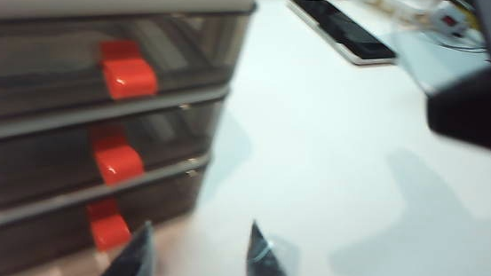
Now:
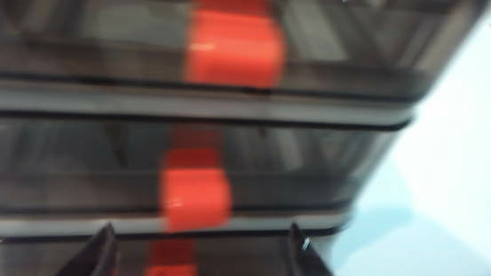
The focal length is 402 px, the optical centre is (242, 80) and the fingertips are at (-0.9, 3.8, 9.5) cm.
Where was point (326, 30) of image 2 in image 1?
[173, 49]
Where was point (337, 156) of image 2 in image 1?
[196, 122]
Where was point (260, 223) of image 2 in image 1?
[159, 173]
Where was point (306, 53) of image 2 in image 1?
[165, 66]
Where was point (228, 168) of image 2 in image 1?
[132, 144]
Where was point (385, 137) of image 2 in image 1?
[218, 104]
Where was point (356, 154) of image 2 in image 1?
[205, 119]
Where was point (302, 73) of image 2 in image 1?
[166, 79]
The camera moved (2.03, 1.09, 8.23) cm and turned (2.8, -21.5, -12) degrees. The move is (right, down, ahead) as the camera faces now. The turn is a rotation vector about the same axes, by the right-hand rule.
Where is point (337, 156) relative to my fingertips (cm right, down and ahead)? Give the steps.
Match in image 1: (196, 122)
Lens distortion: small
Corrected for the turn = (196, 122) rotated by (-2.8, 21.5, 12) degrees = (338, 149)
Shift in y = 149 − 156 = -7 px, too small to triangulate
Depth ≈ 12.6 cm
Right of the camera = (x − centre x) × depth ÷ focal length = (337 − 242) × 12.6 ÷ 402 = 3.0 cm
Down from the camera = (y − centre y) × depth ÷ focal length = (156 − 80) × 12.6 ÷ 402 = 2.4 cm
From the fingertips = (right, down, depth) − fingertips = (3.0, 2.4, 12.6) − (-0.9, 3.8, 9.5) = (3.9, -1.4, 3.1) cm
Between the fingers? no
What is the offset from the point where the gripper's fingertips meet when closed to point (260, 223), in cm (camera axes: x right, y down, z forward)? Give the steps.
Match in image 1: (159, 173)
Lens distortion: small
Corrected for the turn = (159, 173) rotated by (-2.8, 21.5, 12) degrees = (291, 189)
Shift in y = 189 − 223 = -34 px
Pixels from centre = 189 − 80 = 109 px
Depth = (focal length × move down − pixels from centre × move ahead) ÷ shift = (402 × 1.09 − 109 × 8.23) ÷ (-34) = (438.18 − 897.07) ÷ (-34) = -458.89 ÷ (-34) = 13.5 cm
Right of the camera = (x − centre x) × depth ÷ focal length = (260 − 242) × 13.5 ÷ 402 = 0.6 cm
Down from the camera = (y − centre y) × depth ÷ focal length = (223 − 80) × 13.5 ÷ 402 = 4.8 cm
From the fingertips = (right, down, depth) − fingertips = (0.6, 4.8, 13.5) − (-0.9, 3.8, 9.5) = (1.5, 1.0, 4.0) cm
Between the fingers? no
